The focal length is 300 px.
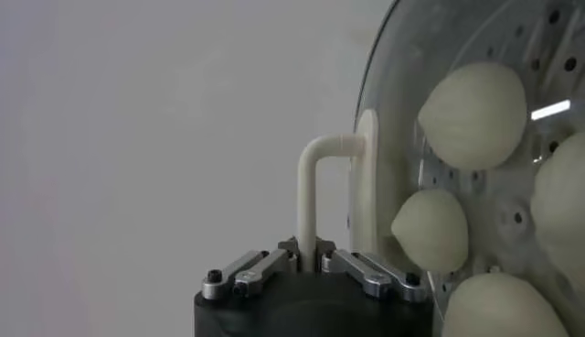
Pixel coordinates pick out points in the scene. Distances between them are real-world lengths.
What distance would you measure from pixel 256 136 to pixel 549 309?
455mm

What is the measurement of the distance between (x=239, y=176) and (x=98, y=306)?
12.20 inches

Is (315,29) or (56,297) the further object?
(315,29)

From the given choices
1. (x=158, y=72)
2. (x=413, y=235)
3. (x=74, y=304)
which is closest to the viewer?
(x=413, y=235)

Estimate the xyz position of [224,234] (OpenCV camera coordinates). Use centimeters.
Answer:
(-11.6, 10.4, 51.2)

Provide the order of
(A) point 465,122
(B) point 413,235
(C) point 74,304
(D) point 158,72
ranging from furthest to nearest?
1. (D) point 158,72
2. (C) point 74,304
3. (B) point 413,235
4. (A) point 465,122

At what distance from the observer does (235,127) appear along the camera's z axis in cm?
54.8

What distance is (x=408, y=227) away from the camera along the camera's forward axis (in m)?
0.266

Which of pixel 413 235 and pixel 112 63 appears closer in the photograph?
pixel 413 235

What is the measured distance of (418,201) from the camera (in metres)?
0.271

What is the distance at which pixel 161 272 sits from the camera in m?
0.498

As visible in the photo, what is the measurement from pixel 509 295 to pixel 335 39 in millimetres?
536

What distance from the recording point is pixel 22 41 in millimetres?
564

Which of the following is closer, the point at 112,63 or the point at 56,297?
the point at 56,297

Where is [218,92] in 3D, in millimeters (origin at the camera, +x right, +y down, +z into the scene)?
(-137, -149, 559)

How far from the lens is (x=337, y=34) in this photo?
1.949 ft

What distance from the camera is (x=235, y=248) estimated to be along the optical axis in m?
0.508

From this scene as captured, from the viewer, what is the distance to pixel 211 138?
54.3 cm

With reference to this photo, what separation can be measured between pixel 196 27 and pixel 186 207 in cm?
34.8

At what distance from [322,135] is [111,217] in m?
0.395

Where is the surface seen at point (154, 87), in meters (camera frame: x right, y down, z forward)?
(-0.257, -0.159, 0.557)

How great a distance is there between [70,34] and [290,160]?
19.01 inches

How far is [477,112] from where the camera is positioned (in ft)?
0.618
